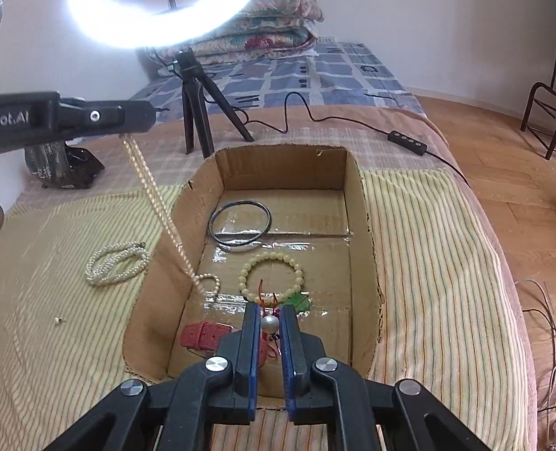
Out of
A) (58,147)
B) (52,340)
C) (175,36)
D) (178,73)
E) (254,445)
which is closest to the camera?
(254,445)

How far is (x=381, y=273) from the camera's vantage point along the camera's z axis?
249 mm

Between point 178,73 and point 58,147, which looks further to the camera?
point 58,147

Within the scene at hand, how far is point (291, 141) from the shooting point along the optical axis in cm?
43.6

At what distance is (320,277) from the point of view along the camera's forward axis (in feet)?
0.823

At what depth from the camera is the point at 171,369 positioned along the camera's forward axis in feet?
0.653

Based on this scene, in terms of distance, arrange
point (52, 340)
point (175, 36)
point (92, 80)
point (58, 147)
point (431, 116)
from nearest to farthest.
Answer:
point (52, 340), point (175, 36), point (58, 147), point (92, 80), point (431, 116)

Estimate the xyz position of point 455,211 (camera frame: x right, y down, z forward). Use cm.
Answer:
(22.2, -2.1, 29.0)

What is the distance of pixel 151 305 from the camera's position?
0.649 ft

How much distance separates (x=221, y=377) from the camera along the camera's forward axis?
69 mm

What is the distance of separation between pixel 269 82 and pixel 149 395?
0.827 meters

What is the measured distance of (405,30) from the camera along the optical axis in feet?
3.700

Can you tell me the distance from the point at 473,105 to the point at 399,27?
705mm

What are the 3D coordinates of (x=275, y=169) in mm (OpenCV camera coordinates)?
(-2, -67, 325)

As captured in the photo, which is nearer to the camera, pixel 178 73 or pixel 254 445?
pixel 254 445

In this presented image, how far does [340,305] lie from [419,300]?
0.253 ft

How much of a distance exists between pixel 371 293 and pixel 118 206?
0.373 meters

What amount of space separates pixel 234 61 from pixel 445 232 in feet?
3.483

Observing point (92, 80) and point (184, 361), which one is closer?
point (184, 361)

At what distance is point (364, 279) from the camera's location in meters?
0.205

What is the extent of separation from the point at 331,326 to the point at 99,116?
0.718 ft

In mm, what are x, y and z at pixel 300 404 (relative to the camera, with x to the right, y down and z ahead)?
(7, 49, 64)

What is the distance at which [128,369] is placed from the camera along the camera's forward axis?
0.144 m
